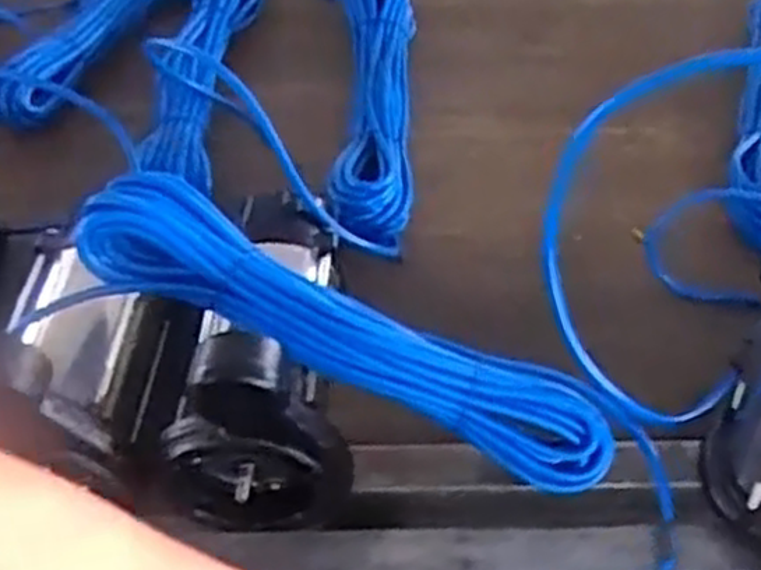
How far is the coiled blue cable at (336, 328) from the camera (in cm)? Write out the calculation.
Opposite edges: (86, 203), (614, 457)
Real size: about 38.2 cm
Size in pixels = sqrt((614 - 86)^2 + (457 - 203)^2) = 586 px
Focal length: about 1000 px
Depth = focal length * real size / size in pixels = 1000 * 38.2 / 586 = 65.2 cm
